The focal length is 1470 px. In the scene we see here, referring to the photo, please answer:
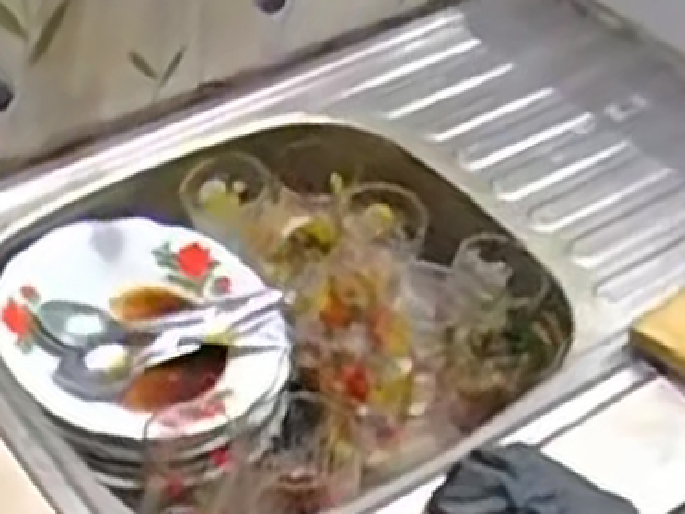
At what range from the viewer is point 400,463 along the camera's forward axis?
3.403ft

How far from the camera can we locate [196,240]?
42.38 inches

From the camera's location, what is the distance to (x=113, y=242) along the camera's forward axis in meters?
1.093

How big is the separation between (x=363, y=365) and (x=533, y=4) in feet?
1.352

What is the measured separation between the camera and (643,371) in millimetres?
989

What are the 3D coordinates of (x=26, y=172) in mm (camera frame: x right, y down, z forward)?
(-229, -61, 1049)

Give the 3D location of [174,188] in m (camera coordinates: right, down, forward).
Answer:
(-0.127, -0.051, 1.095)

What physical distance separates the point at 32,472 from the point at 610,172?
521 mm

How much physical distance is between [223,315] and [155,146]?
0.488 ft

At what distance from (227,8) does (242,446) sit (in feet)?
1.127

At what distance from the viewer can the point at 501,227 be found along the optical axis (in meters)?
1.090

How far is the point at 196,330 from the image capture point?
103.0 cm

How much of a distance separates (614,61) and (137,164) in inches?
17.11

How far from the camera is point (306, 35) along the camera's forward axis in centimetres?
117.1

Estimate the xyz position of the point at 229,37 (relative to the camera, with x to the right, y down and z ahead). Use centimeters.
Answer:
(-8.8, -17.0, 113.0)

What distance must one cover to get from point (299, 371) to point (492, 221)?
0.187 meters

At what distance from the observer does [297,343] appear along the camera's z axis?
1.057 meters

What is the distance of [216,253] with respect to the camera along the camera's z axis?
108.1 centimetres
